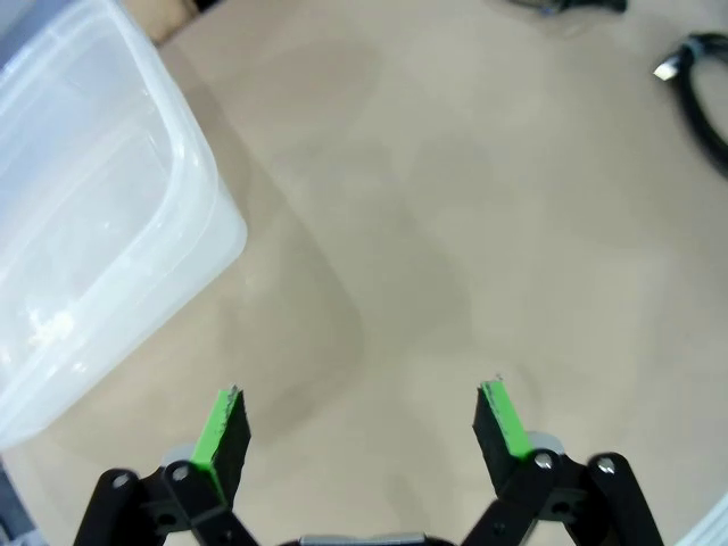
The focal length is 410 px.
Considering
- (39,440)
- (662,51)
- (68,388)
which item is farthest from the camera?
(39,440)

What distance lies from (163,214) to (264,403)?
5.81 inches

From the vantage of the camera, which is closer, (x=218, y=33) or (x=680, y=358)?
(x=680, y=358)

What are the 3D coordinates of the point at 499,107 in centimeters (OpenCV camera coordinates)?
(9.5, -12.0, 25.8)

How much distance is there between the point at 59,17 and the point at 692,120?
1.523 ft

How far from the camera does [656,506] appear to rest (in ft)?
0.688

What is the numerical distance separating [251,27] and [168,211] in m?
0.232

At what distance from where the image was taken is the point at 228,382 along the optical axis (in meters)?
0.256

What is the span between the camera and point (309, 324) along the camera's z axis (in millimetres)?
254

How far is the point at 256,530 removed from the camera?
0.241 metres

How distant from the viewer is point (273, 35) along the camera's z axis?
28.7 cm

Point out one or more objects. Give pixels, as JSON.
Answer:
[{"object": "clear container", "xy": [101, 217]}]

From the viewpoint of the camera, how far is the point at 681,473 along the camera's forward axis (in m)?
0.210

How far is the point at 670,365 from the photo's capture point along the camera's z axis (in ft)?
0.730

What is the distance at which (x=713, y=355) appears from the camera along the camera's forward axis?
21.8 centimetres

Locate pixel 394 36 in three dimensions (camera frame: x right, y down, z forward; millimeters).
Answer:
(23, -184, 274)

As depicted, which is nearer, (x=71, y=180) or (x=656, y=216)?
(x=656, y=216)

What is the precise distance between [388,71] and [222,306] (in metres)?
0.202
